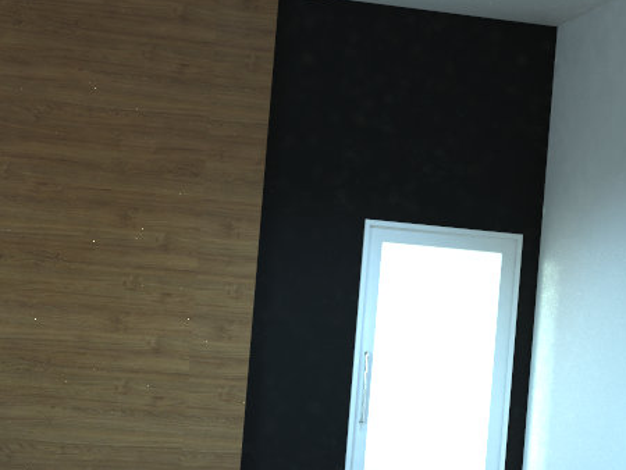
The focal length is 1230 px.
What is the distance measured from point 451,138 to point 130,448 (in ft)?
10.6

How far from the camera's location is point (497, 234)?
9185mm

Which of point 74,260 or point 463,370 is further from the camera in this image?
point 463,370

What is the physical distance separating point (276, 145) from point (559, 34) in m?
2.29

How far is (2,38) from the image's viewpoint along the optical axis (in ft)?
27.0

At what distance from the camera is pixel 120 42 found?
332 inches

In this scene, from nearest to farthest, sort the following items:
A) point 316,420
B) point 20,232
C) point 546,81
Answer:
point 20,232 < point 316,420 < point 546,81

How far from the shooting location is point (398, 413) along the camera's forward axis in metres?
8.96

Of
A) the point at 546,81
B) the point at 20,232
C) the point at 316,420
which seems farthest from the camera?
the point at 546,81

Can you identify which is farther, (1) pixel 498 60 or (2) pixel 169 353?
(1) pixel 498 60

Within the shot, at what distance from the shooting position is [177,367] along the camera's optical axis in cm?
842

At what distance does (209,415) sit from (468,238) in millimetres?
2302

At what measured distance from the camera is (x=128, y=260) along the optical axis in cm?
836

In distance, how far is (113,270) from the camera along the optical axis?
8331mm

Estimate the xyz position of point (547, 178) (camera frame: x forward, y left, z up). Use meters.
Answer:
(9.30, -1.70, 0.40)

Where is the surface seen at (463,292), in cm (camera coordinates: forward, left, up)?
(914, -109, -43)

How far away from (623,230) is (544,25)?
1.96 m

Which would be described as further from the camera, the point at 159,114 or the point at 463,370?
the point at 463,370

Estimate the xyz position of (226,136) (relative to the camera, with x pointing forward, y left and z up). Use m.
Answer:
(8.59, 0.61, 0.68)

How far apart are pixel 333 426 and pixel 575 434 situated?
1.64 metres

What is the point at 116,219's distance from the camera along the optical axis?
329 inches

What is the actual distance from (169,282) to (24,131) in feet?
4.67

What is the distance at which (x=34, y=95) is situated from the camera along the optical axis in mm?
8251
